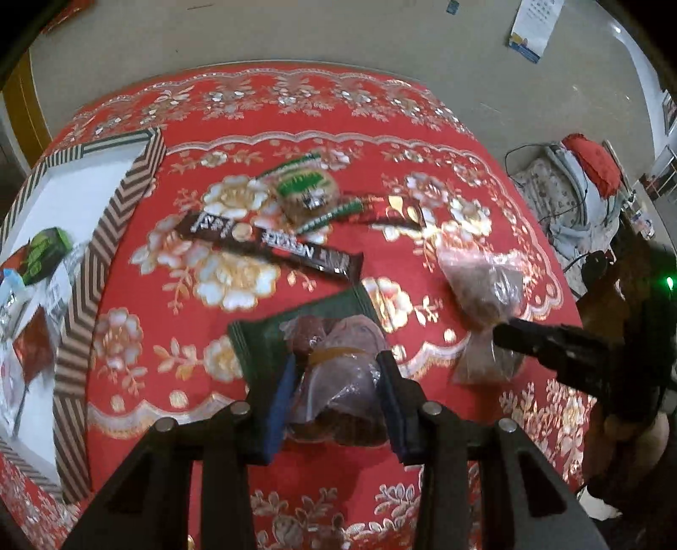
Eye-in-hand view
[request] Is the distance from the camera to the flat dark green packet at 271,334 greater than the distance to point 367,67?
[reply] No.
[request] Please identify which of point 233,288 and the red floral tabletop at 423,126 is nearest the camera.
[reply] Pretty sure it's point 233,288.
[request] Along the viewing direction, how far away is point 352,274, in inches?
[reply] Maybe 7.3in.
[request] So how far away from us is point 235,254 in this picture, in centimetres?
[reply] I'd say 18.0cm.
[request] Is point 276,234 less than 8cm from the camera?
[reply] No.
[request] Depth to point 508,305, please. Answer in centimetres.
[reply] Somewhere near 17.1cm.
